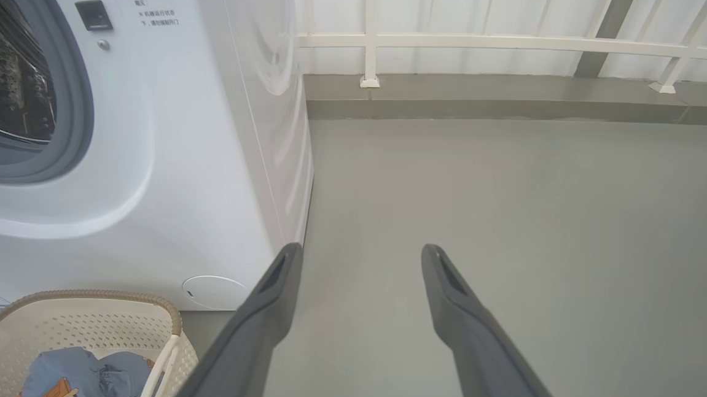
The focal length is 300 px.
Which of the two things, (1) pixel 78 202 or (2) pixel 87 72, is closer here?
(2) pixel 87 72

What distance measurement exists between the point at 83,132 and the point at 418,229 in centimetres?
58.5

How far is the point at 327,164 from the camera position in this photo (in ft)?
2.95

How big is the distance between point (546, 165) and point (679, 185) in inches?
14.00

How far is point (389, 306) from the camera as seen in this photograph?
53.6 cm

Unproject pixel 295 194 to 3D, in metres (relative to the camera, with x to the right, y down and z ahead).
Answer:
(-0.109, -0.007, 0.565)

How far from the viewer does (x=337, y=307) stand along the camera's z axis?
535 millimetres

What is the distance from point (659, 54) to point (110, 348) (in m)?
1.79

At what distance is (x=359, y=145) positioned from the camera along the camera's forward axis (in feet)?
3.20

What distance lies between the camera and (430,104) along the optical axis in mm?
1085

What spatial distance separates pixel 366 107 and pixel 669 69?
112.1cm

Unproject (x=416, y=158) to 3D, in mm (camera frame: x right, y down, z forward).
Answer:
(185, -117, 913)

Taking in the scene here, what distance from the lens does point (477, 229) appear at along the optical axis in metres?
0.69

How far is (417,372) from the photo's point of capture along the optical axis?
0.45m

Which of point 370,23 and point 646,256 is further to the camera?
point 370,23

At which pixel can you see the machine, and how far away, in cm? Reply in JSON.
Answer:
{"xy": [198, 146], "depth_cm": 30.1}

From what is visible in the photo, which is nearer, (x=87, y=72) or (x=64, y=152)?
(x=87, y=72)

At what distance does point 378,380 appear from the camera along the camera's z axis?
1.435 ft

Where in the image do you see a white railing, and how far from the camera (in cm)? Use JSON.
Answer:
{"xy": [513, 44], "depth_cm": 110.1}
